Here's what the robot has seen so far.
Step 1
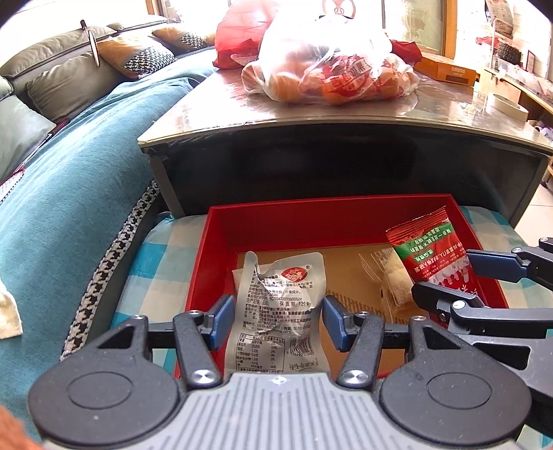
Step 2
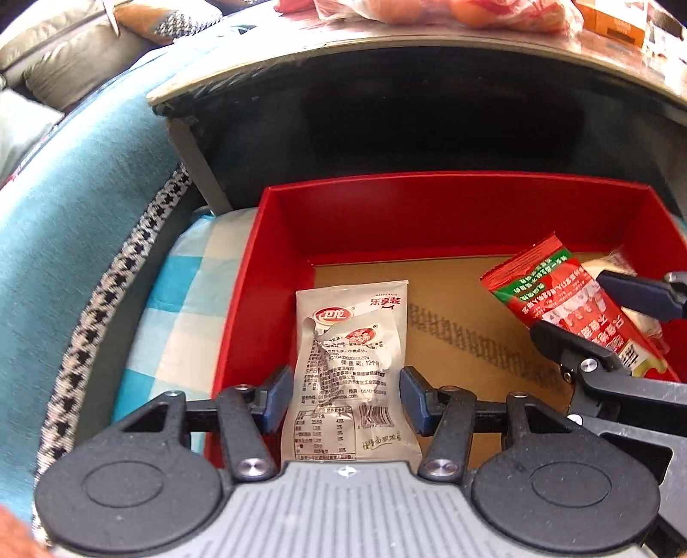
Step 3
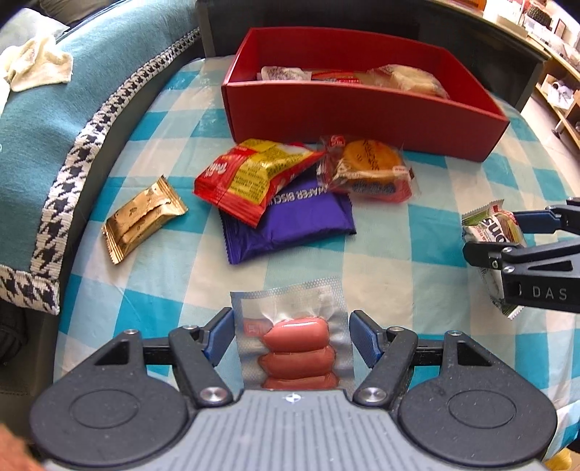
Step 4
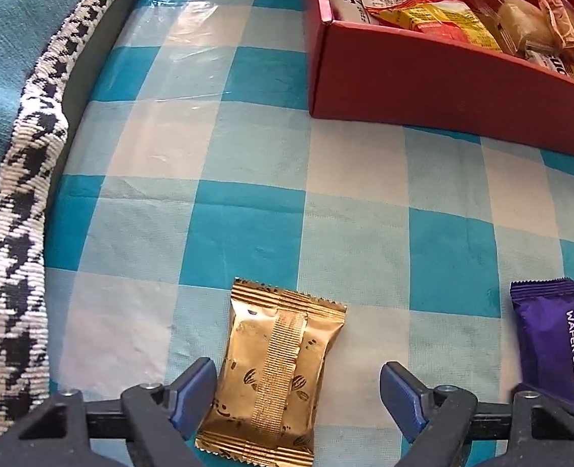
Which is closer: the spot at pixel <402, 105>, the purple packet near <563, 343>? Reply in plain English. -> Of the spot at pixel <402, 105> and the purple packet near <563, 343>, the camera is closer to the purple packet near <563, 343>.
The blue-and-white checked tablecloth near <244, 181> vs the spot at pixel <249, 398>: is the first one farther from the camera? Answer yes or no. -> yes
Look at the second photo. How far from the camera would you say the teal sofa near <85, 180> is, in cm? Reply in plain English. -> The image puts the teal sofa near <85, 180> at a depth of 17.1 cm.
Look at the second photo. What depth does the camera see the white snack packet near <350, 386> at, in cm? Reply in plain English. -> The white snack packet near <350, 386> sits 13.9 cm from the camera.
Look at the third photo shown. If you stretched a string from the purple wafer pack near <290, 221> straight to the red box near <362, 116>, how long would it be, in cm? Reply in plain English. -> The segment joining the purple wafer pack near <290, 221> and the red box near <362, 116> has a length of 11.6 cm.
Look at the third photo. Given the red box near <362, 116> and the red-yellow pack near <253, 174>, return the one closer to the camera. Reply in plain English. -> Looking at the red box near <362, 116> and the red-yellow pack near <253, 174>, what sits nearer the lens is the red-yellow pack.
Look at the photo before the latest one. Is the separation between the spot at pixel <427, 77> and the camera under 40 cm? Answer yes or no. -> yes
